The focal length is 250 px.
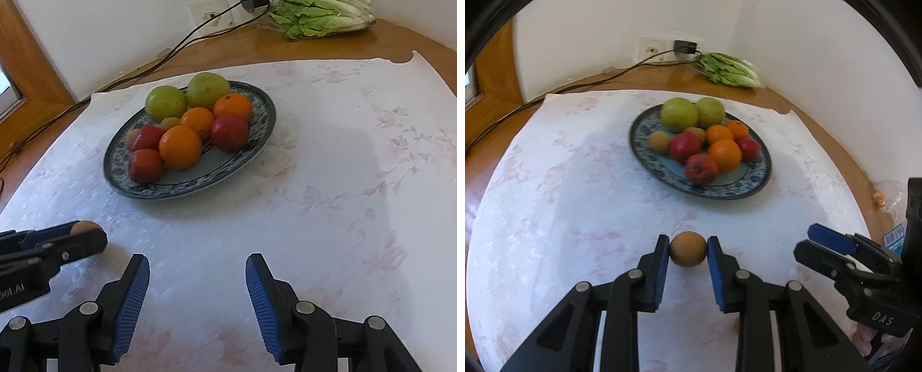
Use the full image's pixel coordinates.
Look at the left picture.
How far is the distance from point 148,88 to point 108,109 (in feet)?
0.255

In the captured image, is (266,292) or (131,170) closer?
(266,292)

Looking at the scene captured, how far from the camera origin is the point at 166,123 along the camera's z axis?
0.756ft

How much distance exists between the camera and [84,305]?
0.224 feet

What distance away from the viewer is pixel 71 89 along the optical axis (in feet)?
1.561

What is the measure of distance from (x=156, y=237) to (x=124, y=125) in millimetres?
157

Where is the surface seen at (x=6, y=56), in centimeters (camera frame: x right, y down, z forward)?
(-47.5, -30.3, 33.8)

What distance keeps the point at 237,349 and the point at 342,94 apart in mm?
251

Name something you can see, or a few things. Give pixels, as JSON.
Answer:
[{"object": "brown fruit", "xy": [87, 225]}, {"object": "plate", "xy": [182, 188]}]

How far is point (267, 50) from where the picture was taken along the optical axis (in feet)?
1.247

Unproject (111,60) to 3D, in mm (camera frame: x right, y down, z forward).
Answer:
(-254, -292, 479)

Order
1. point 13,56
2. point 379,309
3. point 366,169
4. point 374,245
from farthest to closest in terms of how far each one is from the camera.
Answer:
point 13,56 > point 366,169 > point 374,245 > point 379,309

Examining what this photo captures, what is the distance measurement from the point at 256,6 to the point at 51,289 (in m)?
0.602

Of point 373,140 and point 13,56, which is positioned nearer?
point 373,140

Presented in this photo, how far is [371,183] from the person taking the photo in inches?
6.40

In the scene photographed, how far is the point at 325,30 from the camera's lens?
1.203 ft

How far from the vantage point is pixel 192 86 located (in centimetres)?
24.0

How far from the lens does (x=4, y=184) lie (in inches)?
14.09
